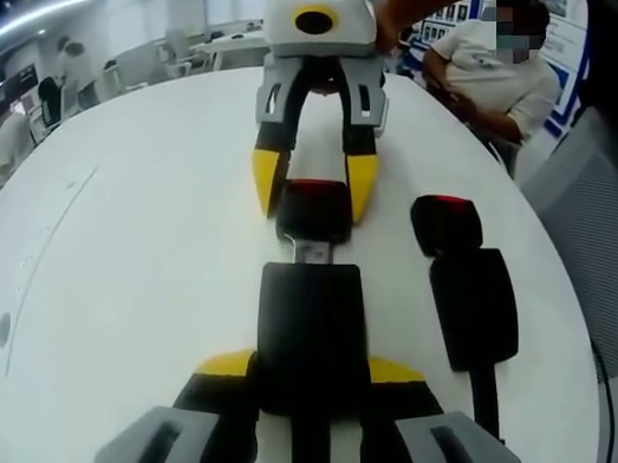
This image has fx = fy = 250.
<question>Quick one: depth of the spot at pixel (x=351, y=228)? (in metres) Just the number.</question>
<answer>0.184</answer>
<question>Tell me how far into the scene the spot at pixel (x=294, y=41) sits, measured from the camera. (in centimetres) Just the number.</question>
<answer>14.1</answer>
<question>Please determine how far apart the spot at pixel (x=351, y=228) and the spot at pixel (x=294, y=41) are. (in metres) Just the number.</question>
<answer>0.146</answer>
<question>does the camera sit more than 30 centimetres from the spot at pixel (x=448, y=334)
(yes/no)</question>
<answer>no</answer>
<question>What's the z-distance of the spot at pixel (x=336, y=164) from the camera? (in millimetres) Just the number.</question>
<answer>238</answer>
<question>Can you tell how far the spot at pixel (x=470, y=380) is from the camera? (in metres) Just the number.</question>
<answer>0.107</answer>
